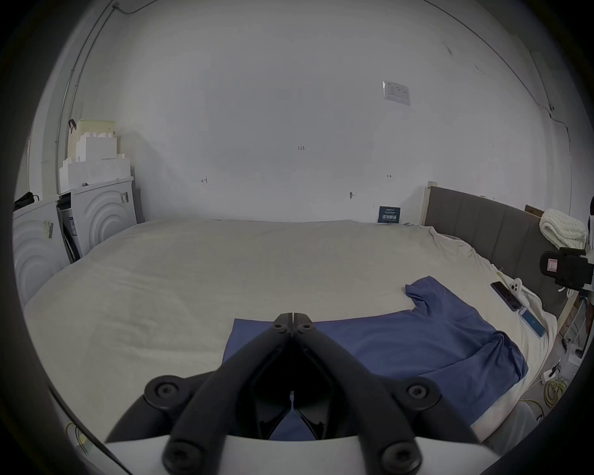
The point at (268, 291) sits 46.5 centimetres from the camera.
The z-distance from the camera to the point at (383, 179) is 112.0 centimetres.
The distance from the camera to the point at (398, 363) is 25.7 centimetres.
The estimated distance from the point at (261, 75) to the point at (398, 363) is 147.5 centimetres.
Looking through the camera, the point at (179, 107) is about 89.2 centimetres away.
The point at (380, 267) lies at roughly 59.5 centimetres from the camera.
